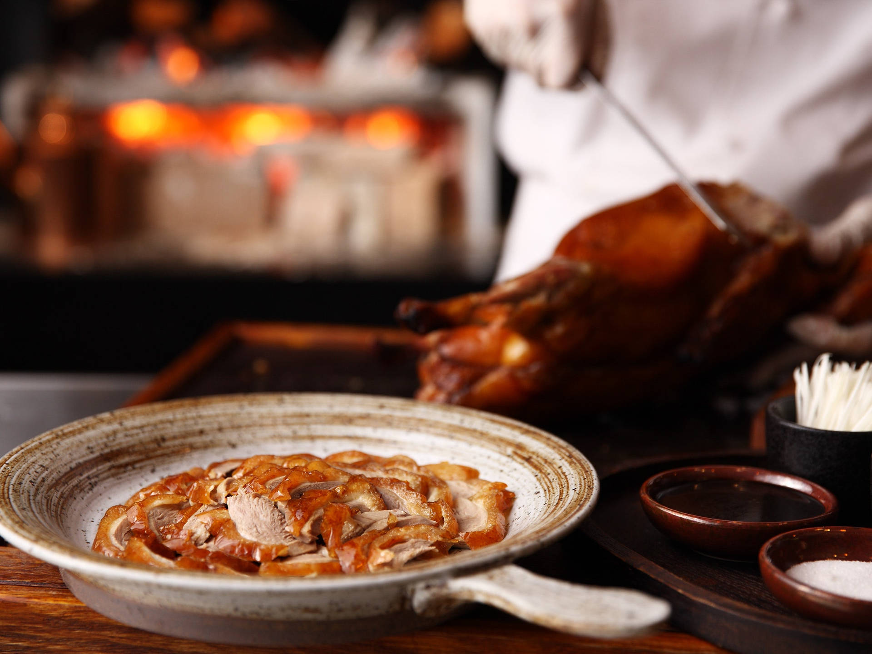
Note to self: check how much farther the spot at (773, 179) is from the camera than the carving knife near (665, 157). Measure in inches. No need to be exact. Answer in a sentence.
My estimate is 9 inches.
Is the brown sauce dish near (733, 507) farther from the camera than the whole roasted duck near (622, 309)?
no
Determine whether the spot at (395, 537) is located at a distance greater than 10 inches from the camera.
yes
How far from the whole roasted duck near (622, 309) is the carving knife near (665, 157)? Measure in inches. No need to be exact. Tell me briefly.
Around 4 inches, point to point.
